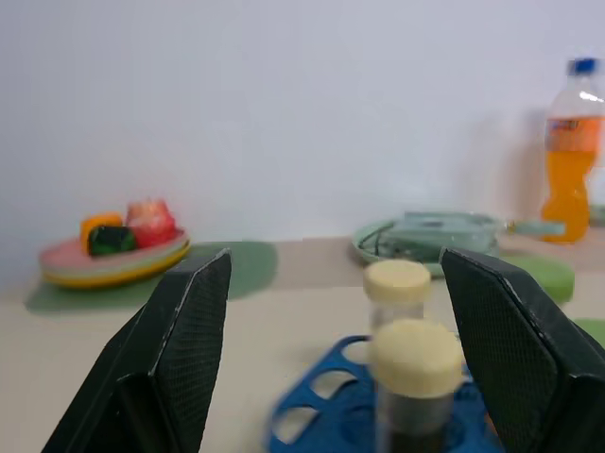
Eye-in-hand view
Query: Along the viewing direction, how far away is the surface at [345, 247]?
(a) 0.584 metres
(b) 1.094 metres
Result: (a)
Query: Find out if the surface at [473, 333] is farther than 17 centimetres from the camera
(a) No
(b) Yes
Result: (a)
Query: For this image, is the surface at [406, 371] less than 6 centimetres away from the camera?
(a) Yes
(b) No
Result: (b)
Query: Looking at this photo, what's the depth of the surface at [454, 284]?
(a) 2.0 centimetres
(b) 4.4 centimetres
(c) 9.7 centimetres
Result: (c)
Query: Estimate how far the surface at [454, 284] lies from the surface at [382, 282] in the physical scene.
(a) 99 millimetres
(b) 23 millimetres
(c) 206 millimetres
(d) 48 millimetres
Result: (a)
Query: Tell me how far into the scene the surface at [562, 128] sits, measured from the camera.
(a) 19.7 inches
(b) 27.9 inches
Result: (a)
